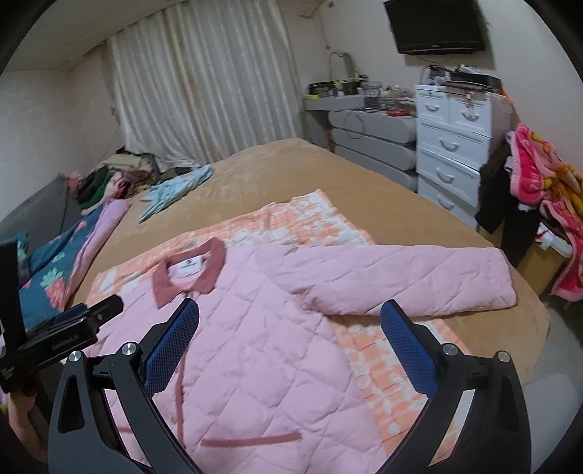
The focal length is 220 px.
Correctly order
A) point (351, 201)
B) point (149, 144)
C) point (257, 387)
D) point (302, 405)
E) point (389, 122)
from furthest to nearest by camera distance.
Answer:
point (149, 144) > point (389, 122) > point (351, 201) > point (257, 387) > point (302, 405)

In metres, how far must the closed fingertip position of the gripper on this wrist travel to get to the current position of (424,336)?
0.08

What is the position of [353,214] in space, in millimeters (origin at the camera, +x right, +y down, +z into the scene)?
(177, -68, 599)

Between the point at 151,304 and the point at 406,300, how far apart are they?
0.56 meters

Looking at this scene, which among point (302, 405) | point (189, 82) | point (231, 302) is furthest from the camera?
point (189, 82)

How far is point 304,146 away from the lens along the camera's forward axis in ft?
4.40

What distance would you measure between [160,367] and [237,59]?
9.637ft

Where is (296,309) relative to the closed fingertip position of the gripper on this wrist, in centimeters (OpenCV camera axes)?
(0.9, 7.9, 22.6)

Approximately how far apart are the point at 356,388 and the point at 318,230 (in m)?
0.41

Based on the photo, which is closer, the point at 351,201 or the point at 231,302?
the point at 231,302

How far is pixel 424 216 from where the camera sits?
20.47 inches

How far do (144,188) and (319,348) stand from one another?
2430 mm

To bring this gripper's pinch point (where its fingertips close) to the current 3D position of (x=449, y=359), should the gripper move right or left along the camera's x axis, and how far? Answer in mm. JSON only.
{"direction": "right", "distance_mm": 56}

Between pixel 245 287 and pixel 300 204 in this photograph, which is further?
pixel 300 204

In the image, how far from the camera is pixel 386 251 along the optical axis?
42.4 centimetres

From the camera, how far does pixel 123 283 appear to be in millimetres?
605

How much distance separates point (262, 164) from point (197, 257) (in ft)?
2.56

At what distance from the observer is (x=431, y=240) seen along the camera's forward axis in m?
0.44

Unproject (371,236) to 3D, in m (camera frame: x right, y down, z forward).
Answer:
(0.195, -0.007, 0.510)

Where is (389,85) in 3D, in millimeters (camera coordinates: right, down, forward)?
(893, -1383, 1514)

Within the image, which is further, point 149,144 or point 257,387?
point 149,144

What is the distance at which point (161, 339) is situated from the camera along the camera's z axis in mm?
76

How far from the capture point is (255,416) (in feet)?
0.75

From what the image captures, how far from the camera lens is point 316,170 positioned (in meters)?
0.94

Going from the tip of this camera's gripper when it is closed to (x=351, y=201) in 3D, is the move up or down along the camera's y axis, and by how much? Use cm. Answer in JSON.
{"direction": "up", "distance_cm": 15.0}

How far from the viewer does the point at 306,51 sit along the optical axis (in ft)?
7.02

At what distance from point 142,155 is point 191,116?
0.73m
